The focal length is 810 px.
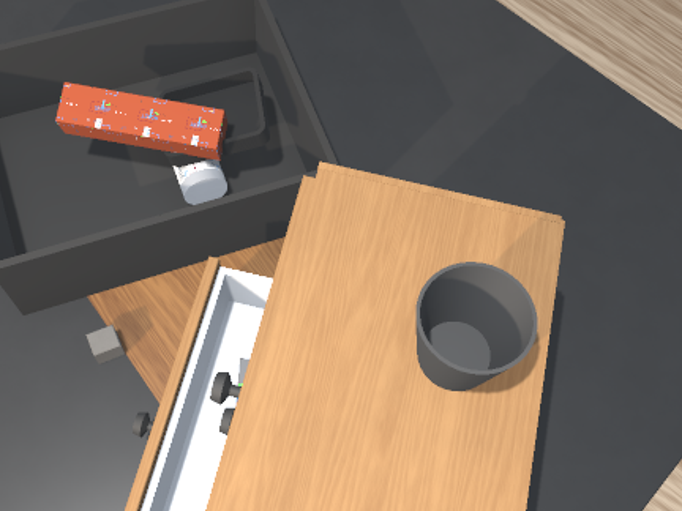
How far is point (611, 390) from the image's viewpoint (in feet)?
3.155

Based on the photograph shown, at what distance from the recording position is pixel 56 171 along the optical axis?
1.048 meters

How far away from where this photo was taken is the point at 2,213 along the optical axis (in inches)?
38.97

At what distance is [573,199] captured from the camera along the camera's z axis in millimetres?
1082

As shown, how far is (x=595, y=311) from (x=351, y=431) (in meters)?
0.517

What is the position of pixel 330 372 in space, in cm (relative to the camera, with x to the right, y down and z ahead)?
(-0.8, 9.1, 61.9)

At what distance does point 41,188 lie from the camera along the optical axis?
1.035 meters

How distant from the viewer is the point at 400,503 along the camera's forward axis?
57.6 cm

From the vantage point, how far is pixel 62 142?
106.9 cm

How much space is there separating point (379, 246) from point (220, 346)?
342mm

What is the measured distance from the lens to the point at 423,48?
1185 millimetres

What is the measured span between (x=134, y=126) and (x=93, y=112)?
0.166 feet

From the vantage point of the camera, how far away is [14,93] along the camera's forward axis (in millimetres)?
1054

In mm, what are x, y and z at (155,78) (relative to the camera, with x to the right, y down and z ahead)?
(-256, -243, 1126)

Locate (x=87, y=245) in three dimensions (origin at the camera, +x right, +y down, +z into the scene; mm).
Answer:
(-276, -11, 876)
